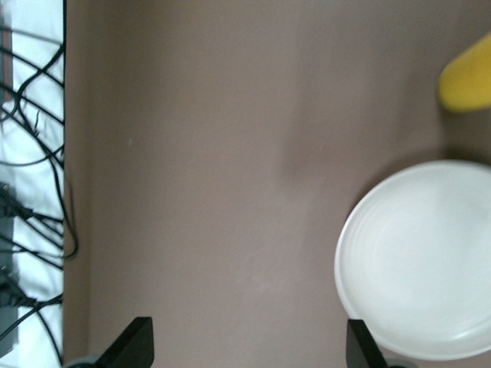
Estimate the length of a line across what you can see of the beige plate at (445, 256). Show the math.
Actual size ≈ 20.5 cm
Opposite edges: (440, 160), (440, 360)
Size in pixels = 360 - 160 = 200 px
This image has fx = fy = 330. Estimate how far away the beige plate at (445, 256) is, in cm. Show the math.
Depth = focal length × actual size / size in pixels = 330 × 20.5 / 200 = 33.8 cm
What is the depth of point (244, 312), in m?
0.397
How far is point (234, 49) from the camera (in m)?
0.338
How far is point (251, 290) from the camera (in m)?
0.389
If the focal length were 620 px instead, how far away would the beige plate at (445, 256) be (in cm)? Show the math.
Depth = focal length × actual size / size in pixels = 620 × 20.5 / 200 = 63.5 cm
